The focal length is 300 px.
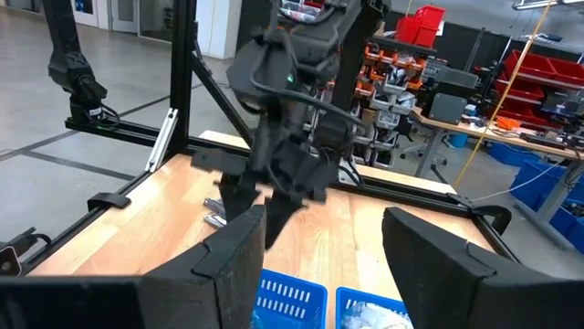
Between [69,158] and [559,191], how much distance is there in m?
3.817

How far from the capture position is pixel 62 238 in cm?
40.3

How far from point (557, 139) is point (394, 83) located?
1.368 metres

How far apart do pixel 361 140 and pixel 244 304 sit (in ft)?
7.351

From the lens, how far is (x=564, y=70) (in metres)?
3.504

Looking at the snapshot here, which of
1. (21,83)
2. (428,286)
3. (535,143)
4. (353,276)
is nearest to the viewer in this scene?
(428,286)

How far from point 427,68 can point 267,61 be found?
229.7cm

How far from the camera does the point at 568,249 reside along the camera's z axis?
7.476 ft

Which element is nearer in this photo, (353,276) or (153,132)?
(353,276)

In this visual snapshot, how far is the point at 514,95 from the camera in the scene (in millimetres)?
3575

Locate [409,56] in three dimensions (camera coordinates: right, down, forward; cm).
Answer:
(78.9, -74.5, 199.4)

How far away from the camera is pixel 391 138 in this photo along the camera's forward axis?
2.206 m

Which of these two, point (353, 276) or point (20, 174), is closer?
point (353, 276)

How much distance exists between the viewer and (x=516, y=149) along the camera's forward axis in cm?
357.4

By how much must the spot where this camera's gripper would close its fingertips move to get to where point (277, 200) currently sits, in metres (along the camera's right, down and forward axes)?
(-0.030, 0.024, 0.256)

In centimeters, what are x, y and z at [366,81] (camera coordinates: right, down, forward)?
(51.9, -59.6, 209.0)

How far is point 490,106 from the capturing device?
240.9 centimetres

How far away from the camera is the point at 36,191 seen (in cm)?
172.8

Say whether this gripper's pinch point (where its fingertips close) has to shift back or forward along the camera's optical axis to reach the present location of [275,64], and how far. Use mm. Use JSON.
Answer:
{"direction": "forward", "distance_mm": 177}

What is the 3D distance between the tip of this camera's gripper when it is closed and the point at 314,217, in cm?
47.4

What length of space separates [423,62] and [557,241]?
71.38 inches

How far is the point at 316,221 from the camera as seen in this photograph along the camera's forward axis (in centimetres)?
56.4

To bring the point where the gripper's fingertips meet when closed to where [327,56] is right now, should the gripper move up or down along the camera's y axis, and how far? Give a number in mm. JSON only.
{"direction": "up", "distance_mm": 148}

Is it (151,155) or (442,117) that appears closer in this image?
(151,155)

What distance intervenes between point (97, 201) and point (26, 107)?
3.152 m

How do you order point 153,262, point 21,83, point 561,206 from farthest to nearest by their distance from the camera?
point 21,83 → point 561,206 → point 153,262

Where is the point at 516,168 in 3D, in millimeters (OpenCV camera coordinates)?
(2808, 35, 3677)
